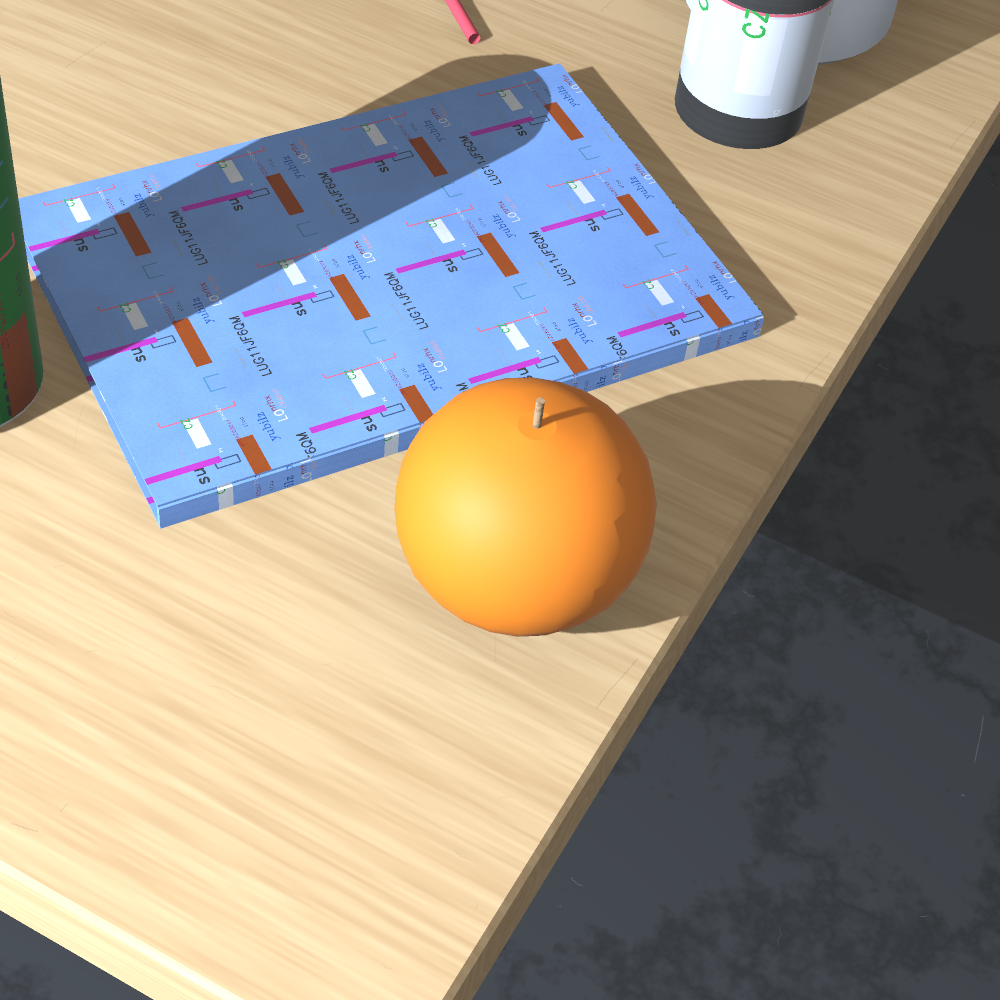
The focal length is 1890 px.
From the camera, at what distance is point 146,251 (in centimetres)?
65.4

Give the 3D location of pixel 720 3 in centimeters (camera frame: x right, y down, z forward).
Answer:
(8.1, -18.2, 69.3)

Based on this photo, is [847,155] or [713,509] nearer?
[713,509]

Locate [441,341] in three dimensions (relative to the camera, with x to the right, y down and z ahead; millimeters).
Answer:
(-20, -54, 638)

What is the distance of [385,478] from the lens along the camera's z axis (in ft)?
2.002

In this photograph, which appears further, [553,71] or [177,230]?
[553,71]

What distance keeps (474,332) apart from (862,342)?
147mm

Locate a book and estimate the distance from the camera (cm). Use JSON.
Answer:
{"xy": [368, 283], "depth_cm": 65.3}

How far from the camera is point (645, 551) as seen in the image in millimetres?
553

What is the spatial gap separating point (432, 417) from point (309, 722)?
0.096 metres

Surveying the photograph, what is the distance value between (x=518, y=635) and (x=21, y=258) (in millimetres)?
190

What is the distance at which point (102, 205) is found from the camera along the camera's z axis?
26.28 inches

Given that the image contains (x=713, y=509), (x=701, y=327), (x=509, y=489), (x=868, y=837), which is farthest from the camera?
(x=868, y=837)

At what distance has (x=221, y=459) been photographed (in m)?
0.596

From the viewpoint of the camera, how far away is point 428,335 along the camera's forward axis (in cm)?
63.9

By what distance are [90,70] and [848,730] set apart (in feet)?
3.158

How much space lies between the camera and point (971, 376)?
178.6cm

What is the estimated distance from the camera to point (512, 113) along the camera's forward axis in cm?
72.0
